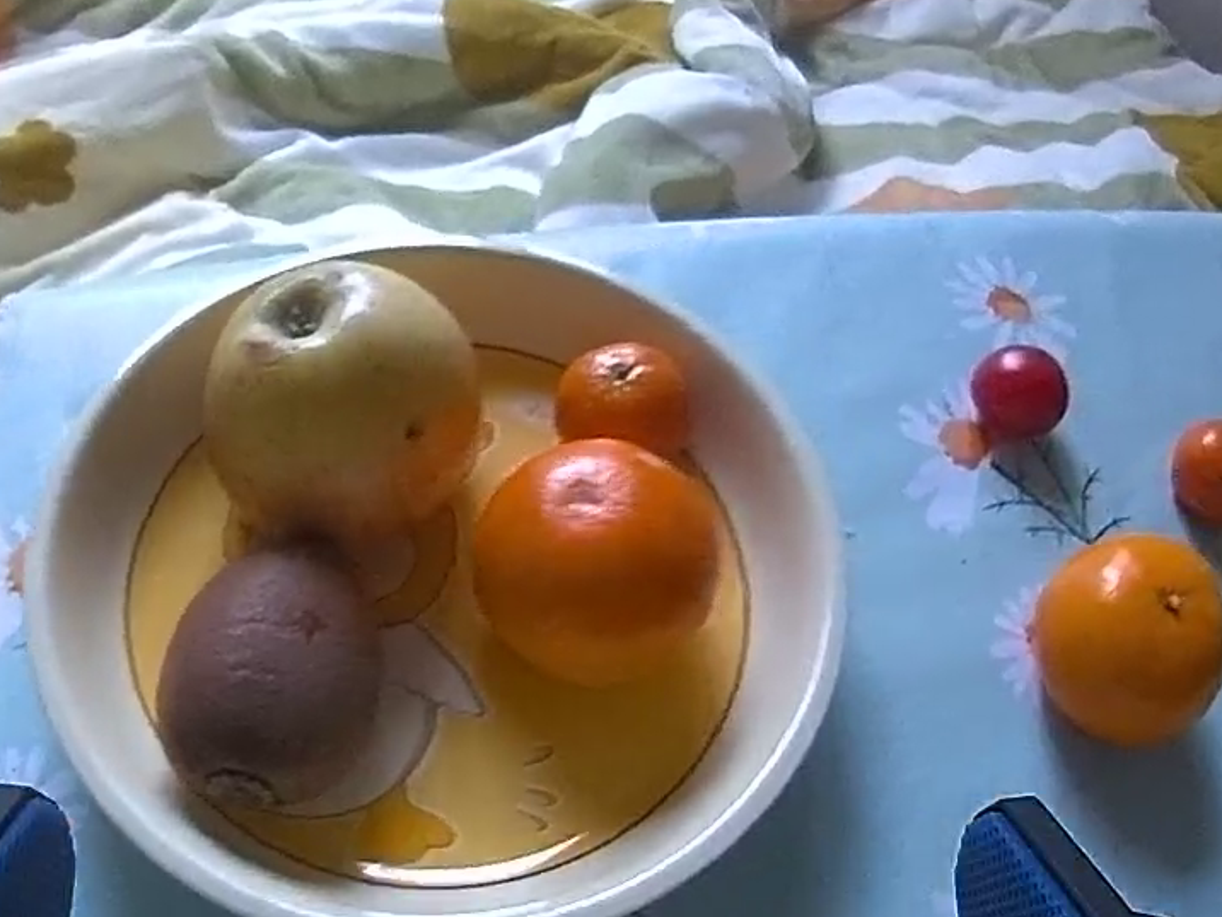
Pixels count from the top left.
1. False or true: from the camera, it is false that the large yellow-green apple located at (342, 379) is left of the large orange located at (598, 550)?
false
2. Should a rope on the large yellow-green apple located at (342, 379) be pulled rightwards to centre it in the frame?
yes
